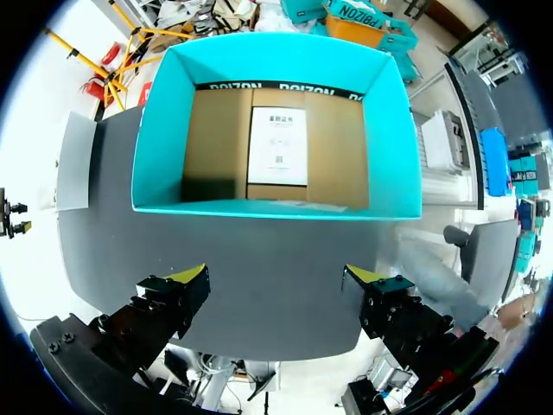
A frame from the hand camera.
The white label or the teal shoebox, which one's closer? the teal shoebox
What distance is there between the teal shoebox @ [163, 130] and the white label @ [279, 143]? Give it in metres. roughly 0.219 m
The white label: how wide? Give it in metres. roughly 0.112 m
